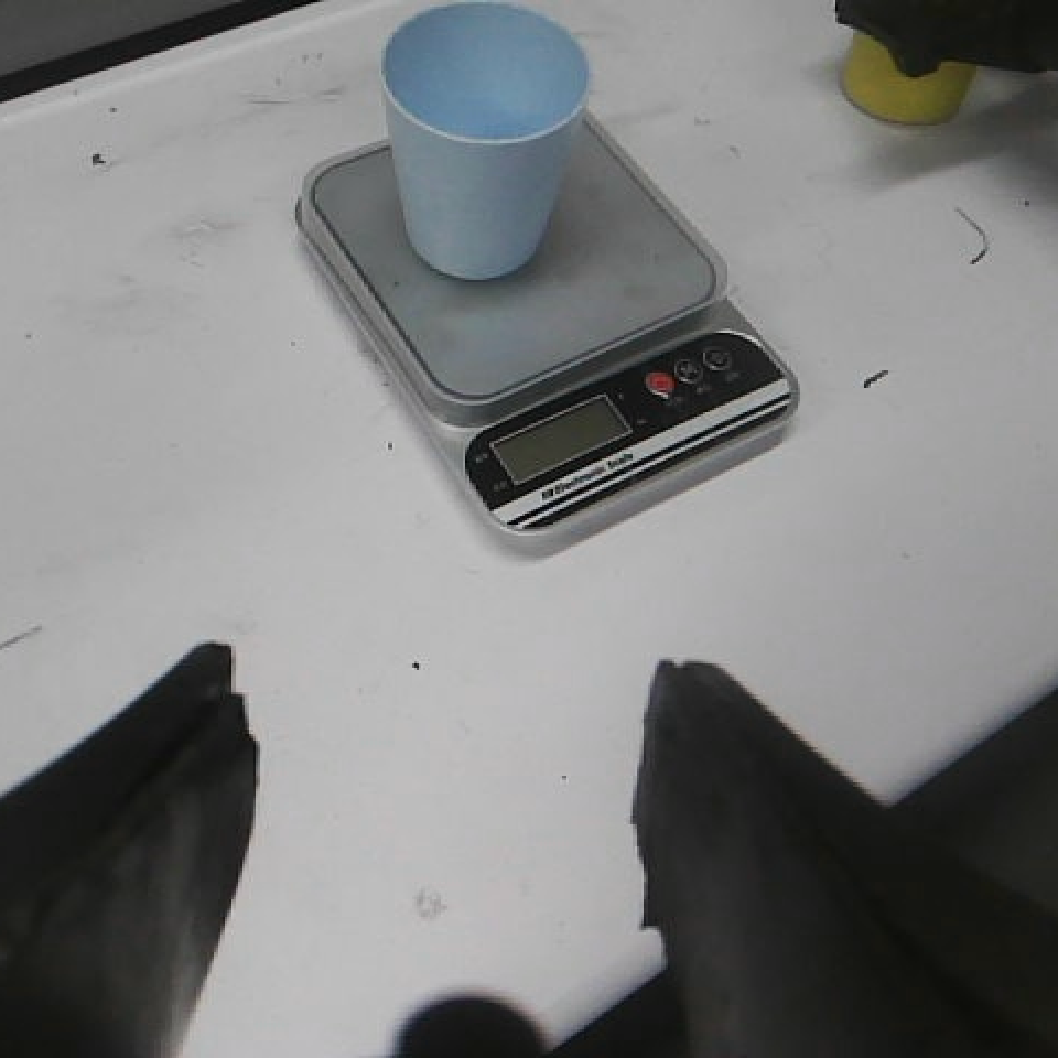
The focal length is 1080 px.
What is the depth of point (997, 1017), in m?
0.062
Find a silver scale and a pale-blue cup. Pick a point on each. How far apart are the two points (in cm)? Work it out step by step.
Silver scale: pixel (585, 384), depth ≈ 43.8 cm
Pale-blue cup: pixel (481, 78), depth ≈ 42.5 cm
Gap across the image ≈ 12.6 cm
Depth gap = 43.8 − 42.5 = 1.3 cm
Straight-line distance = √(gap across the image² + depth gap²) = √(12.6² + 1.3²) = 12.7 cm
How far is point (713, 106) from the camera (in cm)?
56.7
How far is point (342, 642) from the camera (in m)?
0.397
